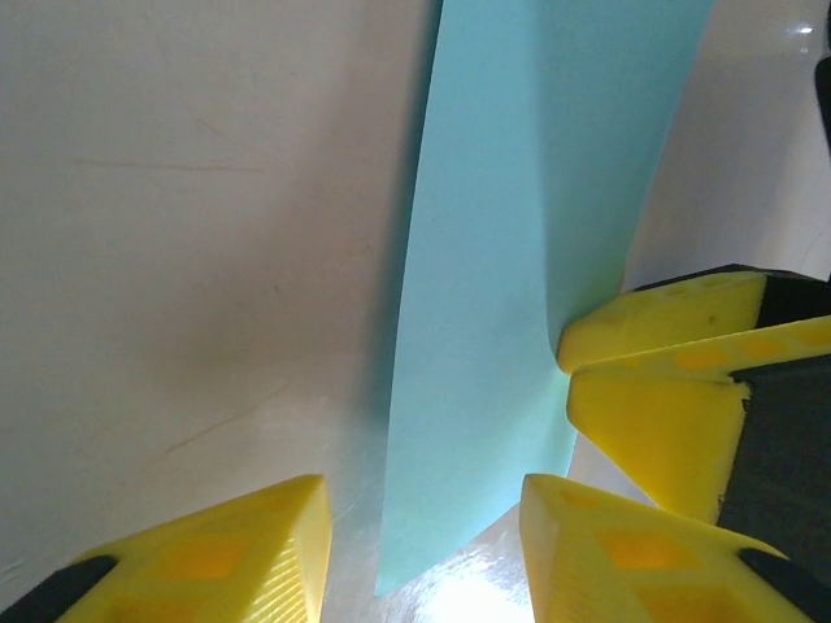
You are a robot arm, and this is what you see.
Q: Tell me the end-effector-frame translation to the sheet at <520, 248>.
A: You'd move 0.025 m right, 0.029 m up and 0.059 m forward.
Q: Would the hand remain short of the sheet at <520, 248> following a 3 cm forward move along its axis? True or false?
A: True
